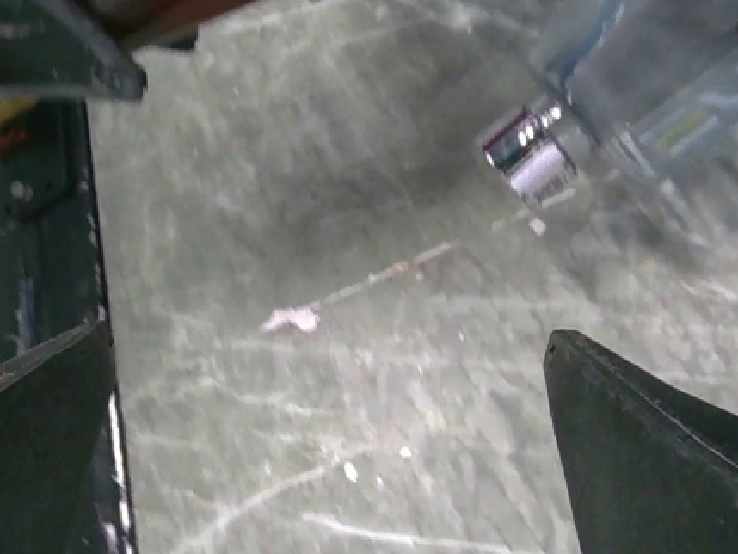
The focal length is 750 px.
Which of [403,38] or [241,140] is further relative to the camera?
[241,140]

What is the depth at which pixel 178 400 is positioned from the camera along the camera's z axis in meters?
0.41

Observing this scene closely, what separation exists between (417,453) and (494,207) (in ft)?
0.39

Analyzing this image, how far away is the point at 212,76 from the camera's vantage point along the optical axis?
45.7 cm

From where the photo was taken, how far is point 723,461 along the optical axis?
0.267ft

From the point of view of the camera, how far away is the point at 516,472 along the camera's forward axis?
1.045 feet

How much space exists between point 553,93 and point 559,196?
0.285ft

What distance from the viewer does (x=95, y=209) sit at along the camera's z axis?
0.48 m

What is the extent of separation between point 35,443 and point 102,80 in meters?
0.18

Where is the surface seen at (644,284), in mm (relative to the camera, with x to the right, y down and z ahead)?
(114, 3, 312)

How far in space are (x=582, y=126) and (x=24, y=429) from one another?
0.20 metres

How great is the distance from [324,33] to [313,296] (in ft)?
0.51

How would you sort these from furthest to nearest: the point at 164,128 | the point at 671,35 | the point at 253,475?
the point at 164,128 → the point at 253,475 → the point at 671,35

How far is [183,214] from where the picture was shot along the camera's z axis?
17.37 inches

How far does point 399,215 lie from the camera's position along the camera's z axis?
0.37 metres

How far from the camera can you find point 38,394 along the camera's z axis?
0.11 metres

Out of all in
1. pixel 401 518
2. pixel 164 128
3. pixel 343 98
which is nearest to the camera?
pixel 401 518

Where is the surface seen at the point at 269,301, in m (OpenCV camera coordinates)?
(-0.053, 0.013, 0.397)

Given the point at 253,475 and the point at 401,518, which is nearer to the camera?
the point at 401,518

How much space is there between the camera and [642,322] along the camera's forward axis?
0.31 meters

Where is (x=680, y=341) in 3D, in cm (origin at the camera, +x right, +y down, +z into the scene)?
(12.4, 2.6, 30.1)

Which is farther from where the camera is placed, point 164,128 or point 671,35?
point 164,128

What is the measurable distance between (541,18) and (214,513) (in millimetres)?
297
